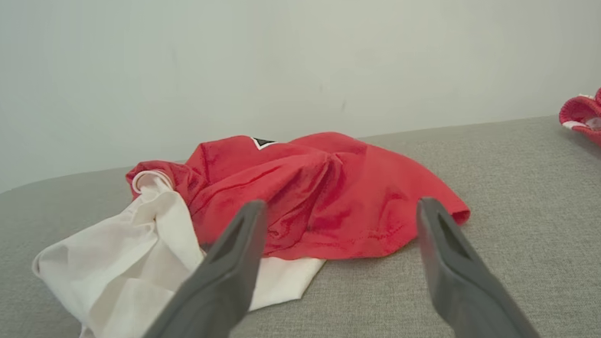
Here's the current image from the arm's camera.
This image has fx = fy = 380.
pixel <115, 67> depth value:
73.0 centimetres.
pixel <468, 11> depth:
55.0 centimetres.
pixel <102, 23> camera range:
70.1 centimetres.
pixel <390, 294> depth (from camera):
21.9 centimetres.
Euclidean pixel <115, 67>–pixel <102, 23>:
7.3 centimetres.
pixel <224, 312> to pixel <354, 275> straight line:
17.5 centimetres.
